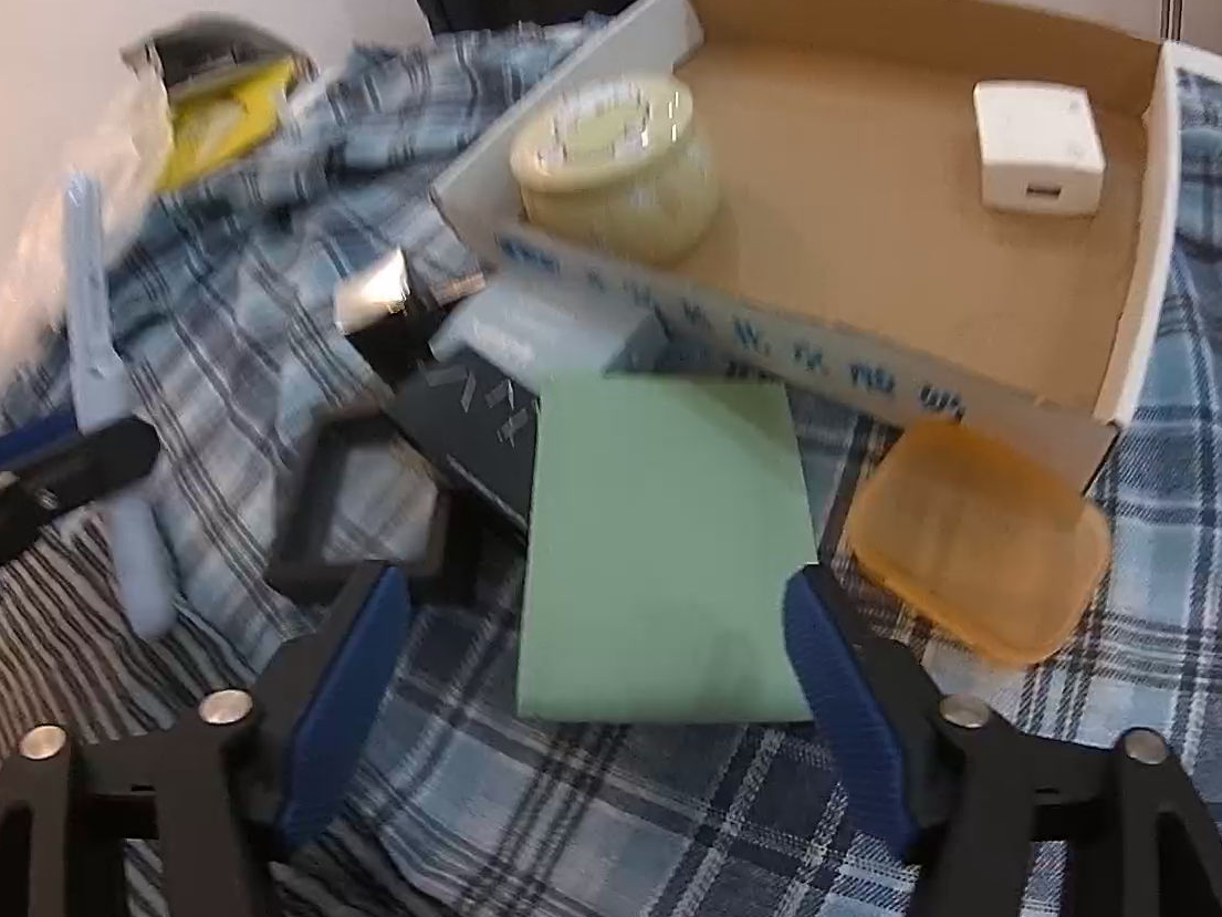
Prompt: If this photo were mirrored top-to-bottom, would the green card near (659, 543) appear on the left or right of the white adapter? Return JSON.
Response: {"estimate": "left"}

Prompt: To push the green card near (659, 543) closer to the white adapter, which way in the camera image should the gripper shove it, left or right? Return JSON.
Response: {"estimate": "right"}

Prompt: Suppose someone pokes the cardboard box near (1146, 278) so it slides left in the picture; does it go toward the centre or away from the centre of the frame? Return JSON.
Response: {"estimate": "toward the centre"}

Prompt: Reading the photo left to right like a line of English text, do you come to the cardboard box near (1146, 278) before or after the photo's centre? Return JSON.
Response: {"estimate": "after"}

